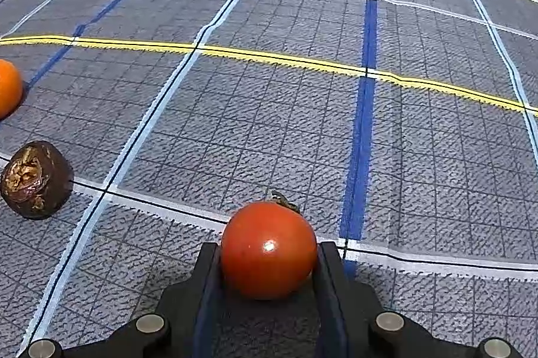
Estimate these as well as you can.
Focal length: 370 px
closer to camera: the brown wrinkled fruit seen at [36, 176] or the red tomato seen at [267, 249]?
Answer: red tomato
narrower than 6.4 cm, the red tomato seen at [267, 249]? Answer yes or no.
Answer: Yes.
